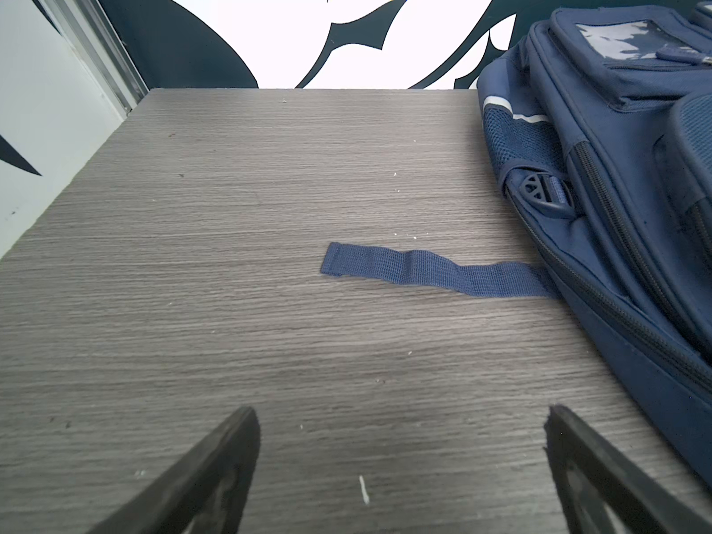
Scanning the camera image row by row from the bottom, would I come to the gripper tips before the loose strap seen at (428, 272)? yes
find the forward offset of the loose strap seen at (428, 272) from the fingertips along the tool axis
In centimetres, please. 11.1
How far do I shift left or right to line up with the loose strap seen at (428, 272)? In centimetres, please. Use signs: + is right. +2.3
